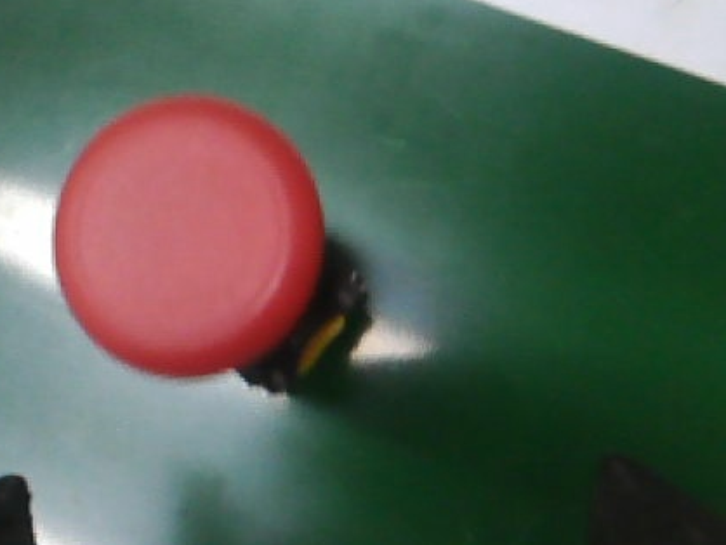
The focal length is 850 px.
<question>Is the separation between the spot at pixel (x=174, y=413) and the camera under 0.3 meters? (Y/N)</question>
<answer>Y</answer>
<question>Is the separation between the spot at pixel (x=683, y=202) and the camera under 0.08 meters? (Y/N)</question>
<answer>N</answer>
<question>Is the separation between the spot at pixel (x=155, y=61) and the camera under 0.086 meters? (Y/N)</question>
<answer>N</answer>
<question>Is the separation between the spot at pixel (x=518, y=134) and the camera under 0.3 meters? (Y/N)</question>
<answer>Y</answer>
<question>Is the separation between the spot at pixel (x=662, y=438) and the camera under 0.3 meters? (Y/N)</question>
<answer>Y</answer>
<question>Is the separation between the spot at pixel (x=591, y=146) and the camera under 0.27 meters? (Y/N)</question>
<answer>Y</answer>
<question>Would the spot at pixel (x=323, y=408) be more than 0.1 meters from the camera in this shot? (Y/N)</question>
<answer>Y</answer>
